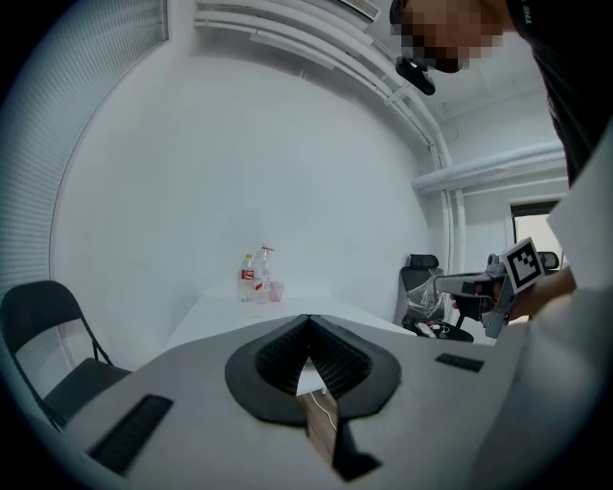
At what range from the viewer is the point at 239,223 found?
71.1 cm

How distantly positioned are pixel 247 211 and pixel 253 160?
12.27 inches

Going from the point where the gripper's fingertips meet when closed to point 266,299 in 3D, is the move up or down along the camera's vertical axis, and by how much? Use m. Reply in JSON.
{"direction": "down", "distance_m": 0.235}

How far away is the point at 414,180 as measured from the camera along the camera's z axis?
155.6cm

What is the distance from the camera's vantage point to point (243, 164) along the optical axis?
71.5 centimetres

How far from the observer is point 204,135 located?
1.991 ft

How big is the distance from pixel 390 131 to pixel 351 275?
75.11 inches

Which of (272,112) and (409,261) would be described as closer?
(272,112)

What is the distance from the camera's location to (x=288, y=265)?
829 mm

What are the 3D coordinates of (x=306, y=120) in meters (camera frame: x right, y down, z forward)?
(-0.007, -0.959, 0.901)

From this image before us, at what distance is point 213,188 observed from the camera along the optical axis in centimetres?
64.7

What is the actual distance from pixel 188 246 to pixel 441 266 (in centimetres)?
248.2

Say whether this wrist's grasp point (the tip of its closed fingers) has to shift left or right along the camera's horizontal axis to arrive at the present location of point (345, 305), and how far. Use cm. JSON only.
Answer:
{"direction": "right", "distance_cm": 21.5}

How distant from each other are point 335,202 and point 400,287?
3.727ft

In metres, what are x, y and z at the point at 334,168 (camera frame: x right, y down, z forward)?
(0.207, -0.568, 0.991)

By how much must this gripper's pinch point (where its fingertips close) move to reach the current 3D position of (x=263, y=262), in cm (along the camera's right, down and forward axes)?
(-23.9, 4.2, 64.3)

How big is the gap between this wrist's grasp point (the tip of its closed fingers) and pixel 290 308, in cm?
63.9

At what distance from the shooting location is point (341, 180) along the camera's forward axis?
1014 mm

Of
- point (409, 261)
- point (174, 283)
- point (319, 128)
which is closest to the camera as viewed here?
point (174, 283)

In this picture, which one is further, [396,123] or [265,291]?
[396,123]

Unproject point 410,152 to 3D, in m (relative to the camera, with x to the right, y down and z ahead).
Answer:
(1.529, -1.370, 1.645)

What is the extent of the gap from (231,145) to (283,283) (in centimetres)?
86.2

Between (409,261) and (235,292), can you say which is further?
(409,261)

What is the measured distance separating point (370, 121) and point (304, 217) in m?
1.49

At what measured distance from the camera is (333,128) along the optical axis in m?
1.01

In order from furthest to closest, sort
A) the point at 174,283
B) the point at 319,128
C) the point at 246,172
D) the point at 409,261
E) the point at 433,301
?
the point at 409,261
the point at 433,301
the point at 319,128
the point at 246,172
the point at 174,283

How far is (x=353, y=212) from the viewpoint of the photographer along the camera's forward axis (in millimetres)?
1059
